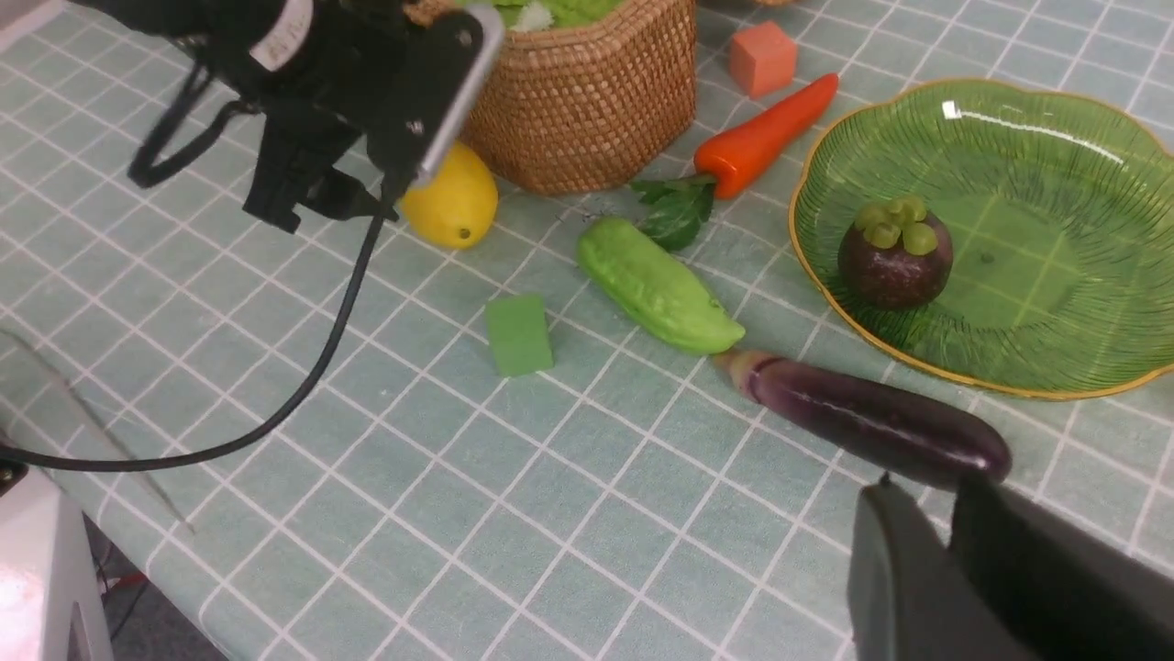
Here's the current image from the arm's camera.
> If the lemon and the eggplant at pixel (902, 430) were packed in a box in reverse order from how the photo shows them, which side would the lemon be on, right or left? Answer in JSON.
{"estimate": "right"}
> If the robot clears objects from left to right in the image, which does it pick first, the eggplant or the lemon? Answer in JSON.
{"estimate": "the lemon"}
